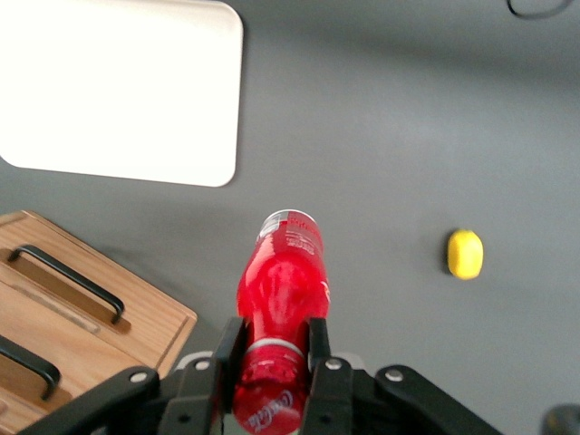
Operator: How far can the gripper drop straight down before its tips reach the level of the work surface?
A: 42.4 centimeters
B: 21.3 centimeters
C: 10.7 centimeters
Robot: A
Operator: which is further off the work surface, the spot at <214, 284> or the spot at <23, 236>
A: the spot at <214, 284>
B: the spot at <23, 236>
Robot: B
